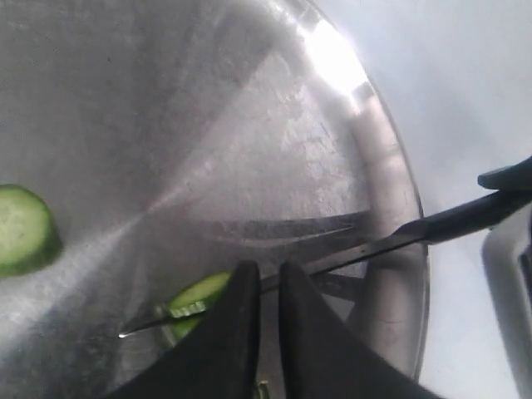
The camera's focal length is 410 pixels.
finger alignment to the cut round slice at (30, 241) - Left: 73 millimeters, up: 11 millimeters.
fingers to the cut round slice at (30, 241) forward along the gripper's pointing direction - 11 millimeters.
